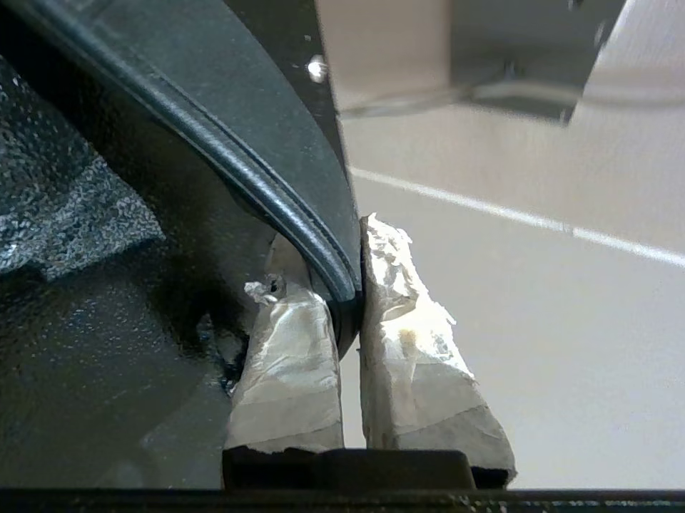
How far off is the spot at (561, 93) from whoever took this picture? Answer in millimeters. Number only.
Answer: 333
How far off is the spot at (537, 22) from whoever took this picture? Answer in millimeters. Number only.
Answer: 284
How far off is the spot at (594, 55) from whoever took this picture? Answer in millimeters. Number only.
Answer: 295
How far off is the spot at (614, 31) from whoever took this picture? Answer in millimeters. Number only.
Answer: 276
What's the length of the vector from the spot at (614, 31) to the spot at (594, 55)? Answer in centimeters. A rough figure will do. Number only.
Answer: 2
